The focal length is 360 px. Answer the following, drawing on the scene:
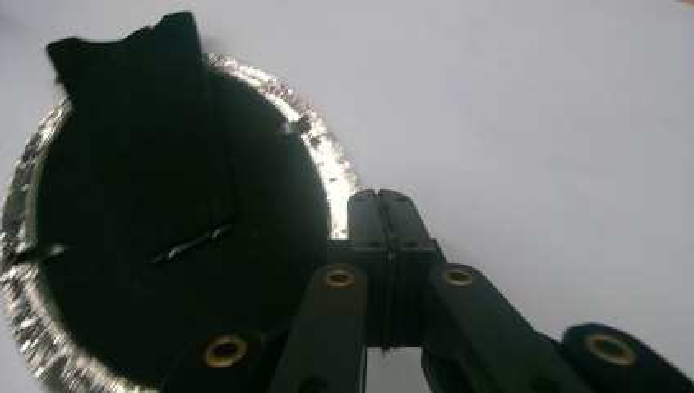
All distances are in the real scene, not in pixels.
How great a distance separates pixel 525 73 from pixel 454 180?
0.281ft

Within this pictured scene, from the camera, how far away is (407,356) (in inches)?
4.28

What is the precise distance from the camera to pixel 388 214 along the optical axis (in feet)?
0.30

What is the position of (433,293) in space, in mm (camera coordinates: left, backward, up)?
(-16, -68, -19)

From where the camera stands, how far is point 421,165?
6.08 inches

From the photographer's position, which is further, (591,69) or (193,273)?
(591,69)

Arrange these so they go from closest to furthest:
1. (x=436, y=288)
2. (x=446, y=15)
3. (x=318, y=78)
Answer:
(x=436, y=288)
(x=318, y=78)
(x=446, y=15)

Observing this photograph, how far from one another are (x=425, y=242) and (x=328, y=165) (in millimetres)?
74

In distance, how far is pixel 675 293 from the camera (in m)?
0.13

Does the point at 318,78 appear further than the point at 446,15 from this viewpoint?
No

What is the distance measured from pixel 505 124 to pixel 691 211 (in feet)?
0.27

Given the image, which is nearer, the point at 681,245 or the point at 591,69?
the point at 681,245

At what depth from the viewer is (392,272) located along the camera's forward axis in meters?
0.07

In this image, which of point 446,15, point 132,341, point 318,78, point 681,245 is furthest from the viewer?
point 446,15

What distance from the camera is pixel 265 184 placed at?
13.5 centimetres

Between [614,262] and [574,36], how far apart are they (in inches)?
5.64

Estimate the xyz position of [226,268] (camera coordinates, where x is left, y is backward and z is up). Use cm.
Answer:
(4.0, -11.8, -2.4)

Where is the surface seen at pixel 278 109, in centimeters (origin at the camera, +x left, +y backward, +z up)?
(3.0, -15.6, 3.8)

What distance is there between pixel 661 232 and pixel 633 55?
0.12m

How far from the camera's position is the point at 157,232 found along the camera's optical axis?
0.12 meters

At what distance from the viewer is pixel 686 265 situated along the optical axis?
0.441 ft

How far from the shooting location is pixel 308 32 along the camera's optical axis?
0.20 metres

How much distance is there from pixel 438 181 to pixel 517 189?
3.3 centimetres
